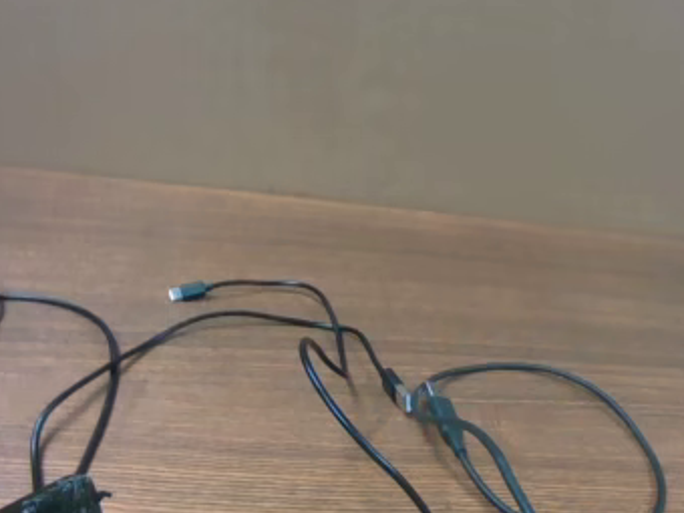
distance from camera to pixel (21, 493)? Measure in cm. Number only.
30.5
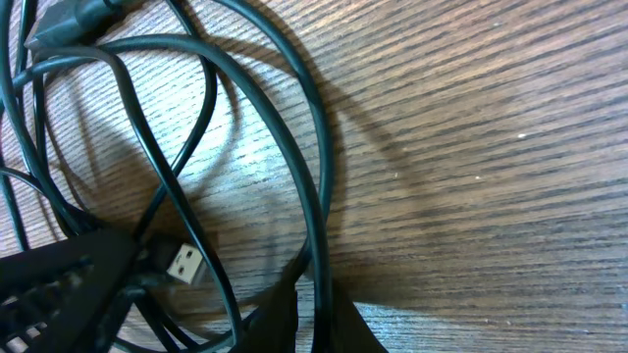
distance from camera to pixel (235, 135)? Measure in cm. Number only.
10.2
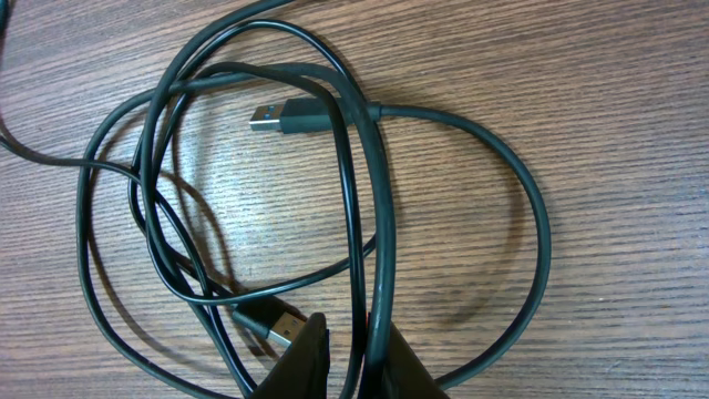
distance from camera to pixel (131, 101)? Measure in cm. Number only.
15.7
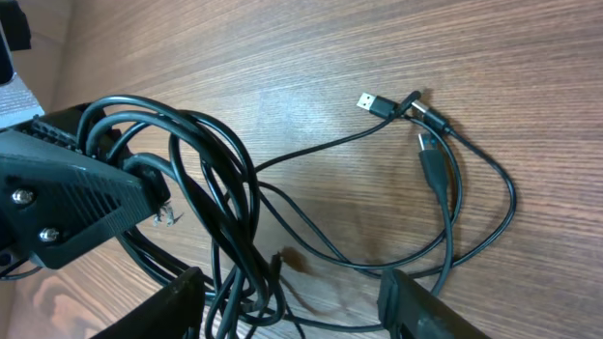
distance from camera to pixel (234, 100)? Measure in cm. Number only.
34.5
